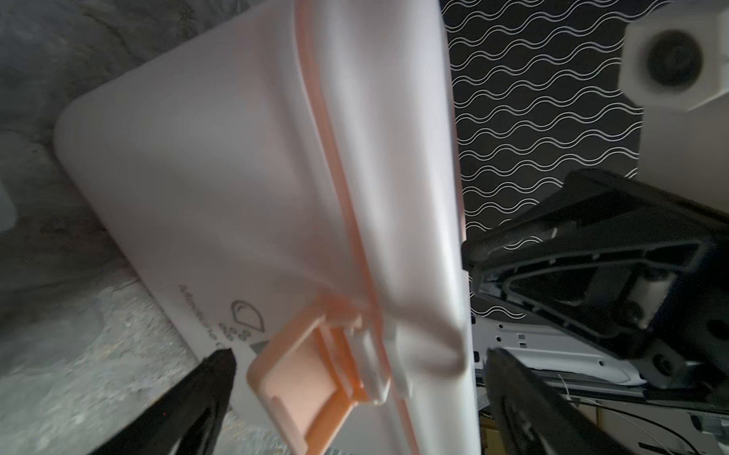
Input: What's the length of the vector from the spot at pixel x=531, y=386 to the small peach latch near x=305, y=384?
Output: About 0.069 m.
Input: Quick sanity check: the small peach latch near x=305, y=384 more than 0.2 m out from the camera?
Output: No.
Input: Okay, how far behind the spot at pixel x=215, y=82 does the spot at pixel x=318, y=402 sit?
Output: About 0.027 m.
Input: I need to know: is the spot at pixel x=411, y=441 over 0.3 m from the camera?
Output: No.
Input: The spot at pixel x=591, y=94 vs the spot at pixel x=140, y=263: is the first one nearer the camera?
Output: No.
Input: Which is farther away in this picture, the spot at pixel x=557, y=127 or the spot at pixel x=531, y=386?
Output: The spot at pixel x=557, y=127.
